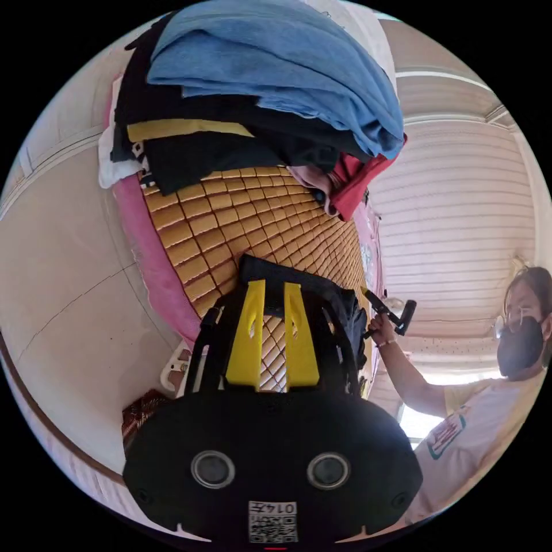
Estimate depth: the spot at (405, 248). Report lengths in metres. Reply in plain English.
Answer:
About 1.61 meters.
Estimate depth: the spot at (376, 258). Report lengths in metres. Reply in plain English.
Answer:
About 1.34 meters.
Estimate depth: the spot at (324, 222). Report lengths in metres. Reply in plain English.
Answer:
About 0.38 meters.
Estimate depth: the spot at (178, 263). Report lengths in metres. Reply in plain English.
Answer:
About 0.14 meters.
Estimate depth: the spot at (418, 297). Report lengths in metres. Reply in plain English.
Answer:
About 1.75 meters.
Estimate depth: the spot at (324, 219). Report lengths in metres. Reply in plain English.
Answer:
About 0.39 meters.
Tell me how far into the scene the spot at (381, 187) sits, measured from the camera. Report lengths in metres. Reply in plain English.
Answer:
1.45 meters or so.
